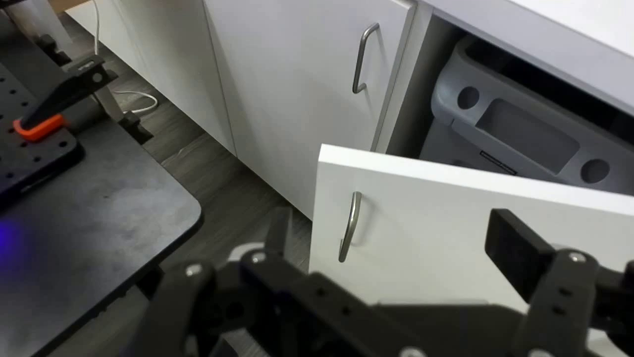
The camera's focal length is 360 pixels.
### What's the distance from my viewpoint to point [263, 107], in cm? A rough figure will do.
around 86 cm

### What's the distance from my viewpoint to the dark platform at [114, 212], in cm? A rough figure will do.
around 35 cm

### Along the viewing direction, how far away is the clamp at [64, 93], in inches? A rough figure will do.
around 15 in

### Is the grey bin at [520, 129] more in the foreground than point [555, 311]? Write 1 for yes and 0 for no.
0

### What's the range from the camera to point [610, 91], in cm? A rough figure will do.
around 35 cm

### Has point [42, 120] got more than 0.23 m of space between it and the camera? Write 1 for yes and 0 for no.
1

